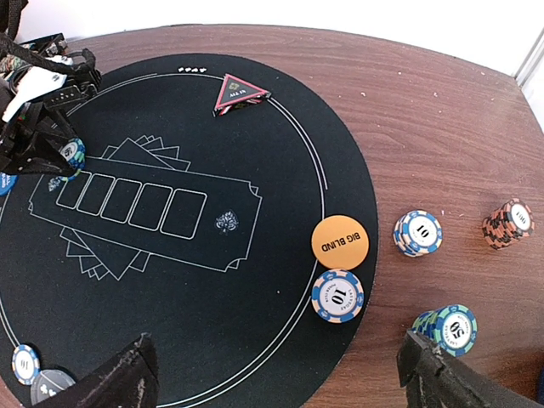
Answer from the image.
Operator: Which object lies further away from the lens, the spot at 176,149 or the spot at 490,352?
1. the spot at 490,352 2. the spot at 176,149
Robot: 2. the spot at 176,149
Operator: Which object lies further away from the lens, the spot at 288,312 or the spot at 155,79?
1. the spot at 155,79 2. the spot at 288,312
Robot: 1. the spot at 155,79
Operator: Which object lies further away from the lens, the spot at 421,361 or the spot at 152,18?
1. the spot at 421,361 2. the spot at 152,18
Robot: 2. the spot at 152,18
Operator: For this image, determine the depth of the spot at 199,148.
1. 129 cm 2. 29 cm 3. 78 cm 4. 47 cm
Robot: 2. 29 cm
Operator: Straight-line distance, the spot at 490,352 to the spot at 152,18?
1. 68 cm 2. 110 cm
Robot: 1. 68 cm
